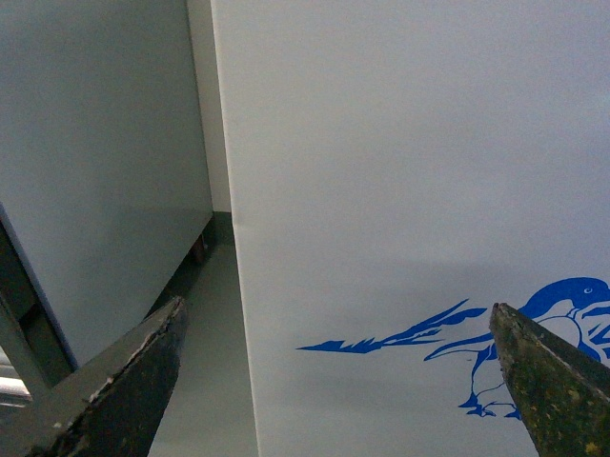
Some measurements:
The spot at <351, 384> is how far from the camera?

0.271 metres.

Tell me the distance between the camera and the spot at <463, 255>.

0.209 metres.

depth of the spot at <310, 200>

0.204 metres.

Give me the range from the camera to the spot at <538, 383>.

0.082 metres.

distance camera the spot at <601, 199>

0.186 metres.

